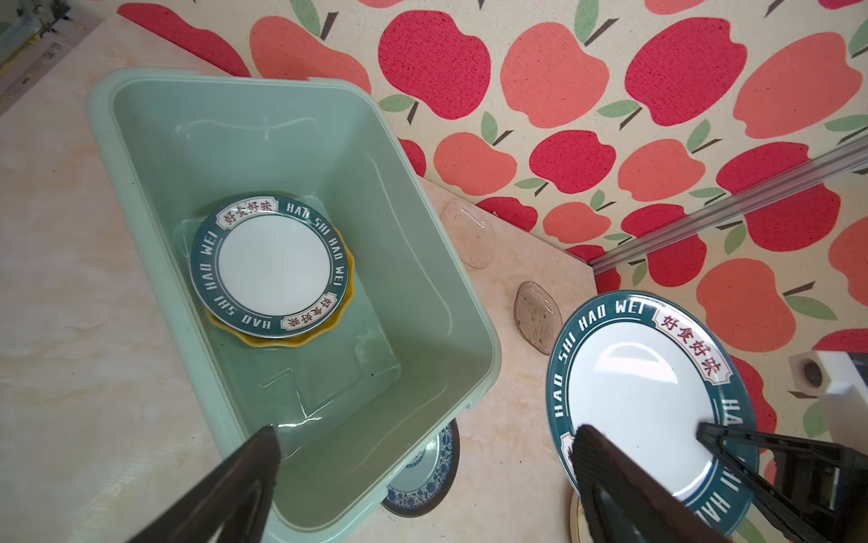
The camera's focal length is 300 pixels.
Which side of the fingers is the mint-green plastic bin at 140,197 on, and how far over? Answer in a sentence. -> My estimate is 0.194m to the left.
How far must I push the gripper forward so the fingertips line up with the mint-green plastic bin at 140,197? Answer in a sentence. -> I'd say 0.147m.
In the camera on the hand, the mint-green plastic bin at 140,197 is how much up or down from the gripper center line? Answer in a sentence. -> Go 0.034m up.
